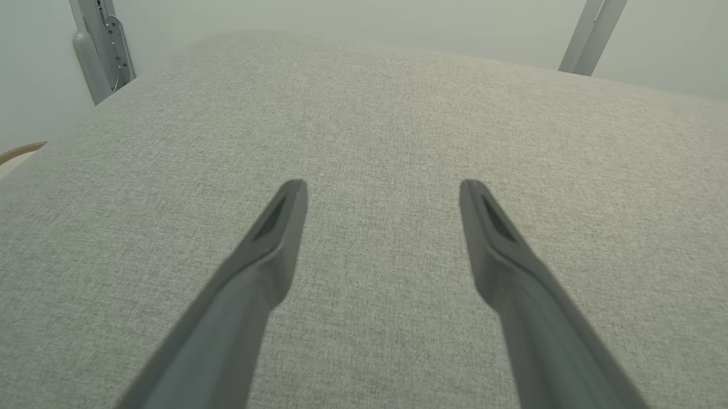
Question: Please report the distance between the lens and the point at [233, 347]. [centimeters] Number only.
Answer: 7.0

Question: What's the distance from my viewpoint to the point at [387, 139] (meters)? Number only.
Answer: 0.302

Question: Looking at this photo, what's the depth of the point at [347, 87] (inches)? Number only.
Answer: 14.3

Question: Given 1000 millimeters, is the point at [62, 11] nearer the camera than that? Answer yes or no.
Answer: Yes

